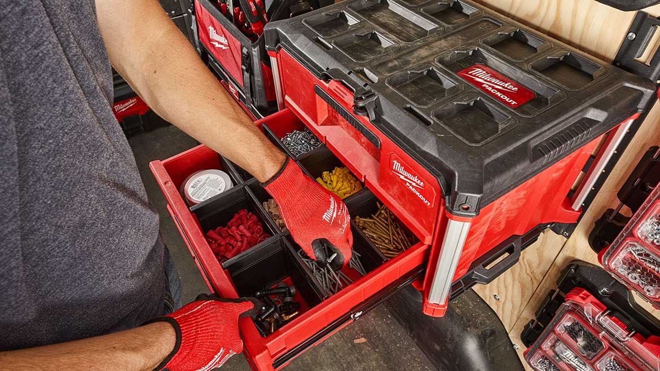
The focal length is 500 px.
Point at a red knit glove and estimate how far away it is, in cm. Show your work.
Position in the image: (313, 216)
Endpoints: (280, 169), (346, 263)
Span in pixels = sqrt((346 - 280)**2 + (263 - 169)**2) = 115 px
True span ~ 20.3 cm
Depth = focal length * true span / span in pixels = 500 * 20.3 / 115 = 88.3 cm
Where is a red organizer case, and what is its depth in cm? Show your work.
Position in the image: (408, 204)
Endpoints: (284, 101), (577, 220)
Span in pixels = sqrt((577 - 284)**2 + (220 - 101)**2) = 316 px
True span ~ 54.6 cm
Depth = focal length * true span / span in pixels = 500 * 54.6 / 316 = 86.4 cm
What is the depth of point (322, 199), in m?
0.903
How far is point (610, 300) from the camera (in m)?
0.982
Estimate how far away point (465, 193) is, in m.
0.690
